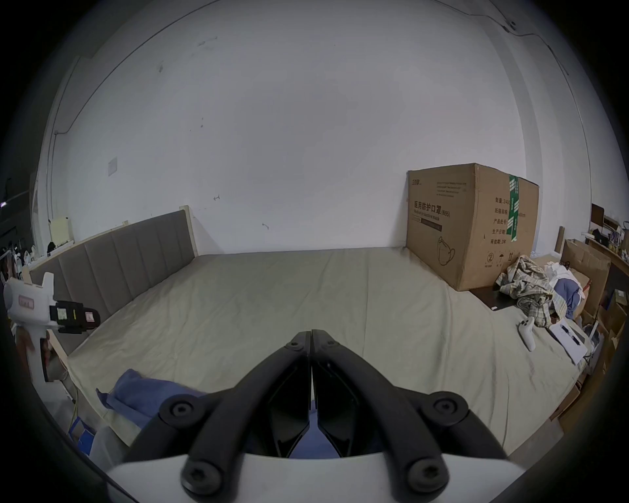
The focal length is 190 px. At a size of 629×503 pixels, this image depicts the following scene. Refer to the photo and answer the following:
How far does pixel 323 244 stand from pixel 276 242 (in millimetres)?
306

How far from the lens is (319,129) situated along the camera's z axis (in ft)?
3.092

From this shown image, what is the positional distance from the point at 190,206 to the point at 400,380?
147.8 centimetres

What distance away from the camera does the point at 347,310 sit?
0.569 metres

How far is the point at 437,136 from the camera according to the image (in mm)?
881

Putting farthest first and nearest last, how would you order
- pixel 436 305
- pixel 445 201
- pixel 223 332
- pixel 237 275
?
pixel 237 275, pixel 445 201, pixel 436 305, pixel 223 332

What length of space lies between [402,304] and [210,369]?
59.7 centimetres

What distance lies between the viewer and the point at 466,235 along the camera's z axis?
1.789ft

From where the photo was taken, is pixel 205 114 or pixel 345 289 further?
pixel 205 114

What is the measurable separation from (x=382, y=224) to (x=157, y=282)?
4.584ft

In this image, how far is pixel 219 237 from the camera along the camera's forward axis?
46.98 inches

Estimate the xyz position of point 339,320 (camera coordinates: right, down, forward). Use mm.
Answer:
(74, 203, 526)

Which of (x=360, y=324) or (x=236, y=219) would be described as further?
(x=236, y=219)

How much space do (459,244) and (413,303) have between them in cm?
30.9

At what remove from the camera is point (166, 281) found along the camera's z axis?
31.46 inches

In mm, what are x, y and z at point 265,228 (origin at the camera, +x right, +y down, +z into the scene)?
(-312, -153, 1161)

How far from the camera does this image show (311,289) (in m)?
0.703

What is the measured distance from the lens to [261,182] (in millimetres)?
1066

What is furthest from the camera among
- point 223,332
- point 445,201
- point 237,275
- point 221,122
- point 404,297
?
point 221,122

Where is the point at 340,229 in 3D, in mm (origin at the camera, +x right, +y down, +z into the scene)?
(159, -142, 1140)

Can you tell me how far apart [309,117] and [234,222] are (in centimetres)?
81.7

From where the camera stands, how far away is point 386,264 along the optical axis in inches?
34.84

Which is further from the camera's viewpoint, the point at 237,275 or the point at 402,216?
the point at 402,216
